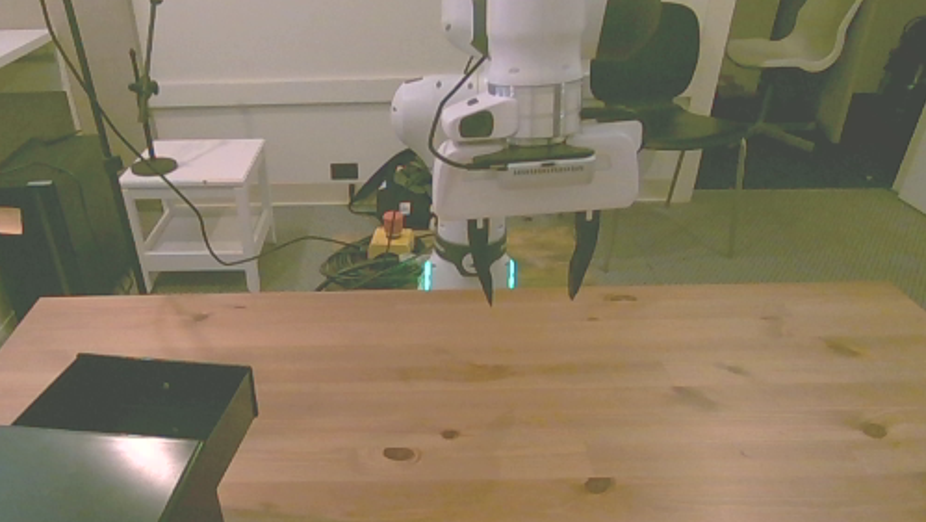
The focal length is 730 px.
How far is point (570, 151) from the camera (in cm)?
67.7
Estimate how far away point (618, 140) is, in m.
0.671
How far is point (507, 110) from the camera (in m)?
0.643
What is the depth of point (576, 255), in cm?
73.0
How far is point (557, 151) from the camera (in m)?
0.667
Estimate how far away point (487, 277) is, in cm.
74.3
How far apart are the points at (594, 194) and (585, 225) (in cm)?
3.4
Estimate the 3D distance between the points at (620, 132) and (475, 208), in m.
0.147
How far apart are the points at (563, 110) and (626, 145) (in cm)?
7.9
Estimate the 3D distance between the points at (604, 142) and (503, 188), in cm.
9.9
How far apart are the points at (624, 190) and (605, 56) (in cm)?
13.7
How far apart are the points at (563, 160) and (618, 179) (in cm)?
5.6
